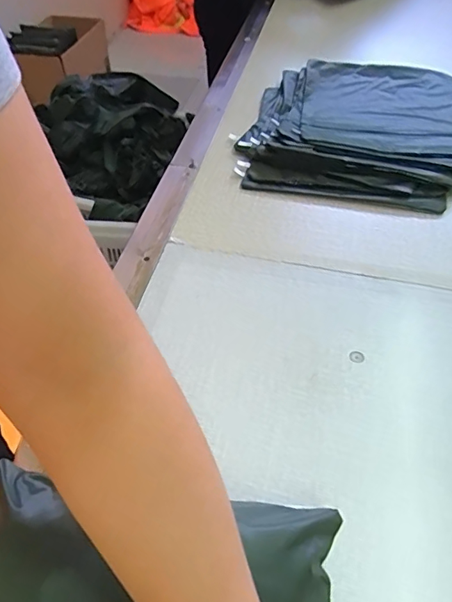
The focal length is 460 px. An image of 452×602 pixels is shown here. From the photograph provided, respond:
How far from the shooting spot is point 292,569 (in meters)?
0.294

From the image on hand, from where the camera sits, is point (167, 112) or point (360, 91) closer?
point (360, 91)

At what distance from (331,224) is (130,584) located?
0.488 meters

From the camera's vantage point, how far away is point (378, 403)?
43.9 centimetres

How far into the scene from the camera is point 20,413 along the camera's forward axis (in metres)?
0.205

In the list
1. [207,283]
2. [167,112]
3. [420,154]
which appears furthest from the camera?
[167,112]

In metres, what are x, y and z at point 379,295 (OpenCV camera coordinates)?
(0.169, -0.006, 0.524)

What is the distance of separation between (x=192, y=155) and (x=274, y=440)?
0.448 metres

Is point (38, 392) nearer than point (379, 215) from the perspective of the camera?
Yes

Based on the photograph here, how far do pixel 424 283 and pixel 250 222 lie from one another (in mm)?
221

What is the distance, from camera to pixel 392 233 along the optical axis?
59.4 cm

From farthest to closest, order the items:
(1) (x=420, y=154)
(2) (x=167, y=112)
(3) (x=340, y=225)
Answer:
(2) (x=167, y=112), (1) (x=420, y=154), (3) (x=340, y=225)

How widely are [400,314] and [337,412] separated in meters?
0.143

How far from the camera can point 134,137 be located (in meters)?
1.387

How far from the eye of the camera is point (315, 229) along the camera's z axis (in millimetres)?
598

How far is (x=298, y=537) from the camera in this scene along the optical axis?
30.6 centimetres

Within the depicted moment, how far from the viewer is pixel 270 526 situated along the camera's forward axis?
30.6 cm

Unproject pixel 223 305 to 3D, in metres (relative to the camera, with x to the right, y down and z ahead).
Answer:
(-0.003, 0.005, 0.502)

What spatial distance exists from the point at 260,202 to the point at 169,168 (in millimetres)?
152

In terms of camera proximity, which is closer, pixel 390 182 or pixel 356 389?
pixel 356 389

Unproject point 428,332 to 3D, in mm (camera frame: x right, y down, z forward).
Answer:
(208, 34, 490)

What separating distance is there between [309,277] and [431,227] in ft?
0.626

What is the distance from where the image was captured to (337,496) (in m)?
0.379
